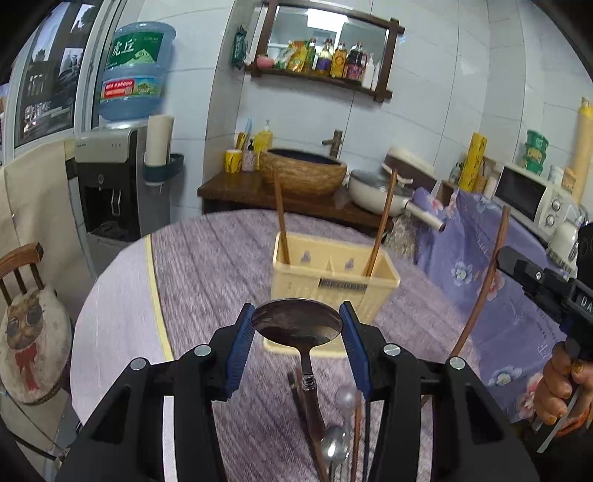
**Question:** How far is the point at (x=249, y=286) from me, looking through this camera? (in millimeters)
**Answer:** 402 millimeters

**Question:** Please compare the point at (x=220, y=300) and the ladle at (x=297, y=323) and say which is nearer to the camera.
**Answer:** The ladle at (x=297, y=323)

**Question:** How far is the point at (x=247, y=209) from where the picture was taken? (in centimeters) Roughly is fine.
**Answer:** 85 centimeters

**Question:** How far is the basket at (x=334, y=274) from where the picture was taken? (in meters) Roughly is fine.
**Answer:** 0.22 meters

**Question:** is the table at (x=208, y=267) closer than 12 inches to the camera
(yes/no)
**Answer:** No

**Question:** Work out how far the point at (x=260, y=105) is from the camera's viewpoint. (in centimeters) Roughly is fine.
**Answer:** 101 centimeters

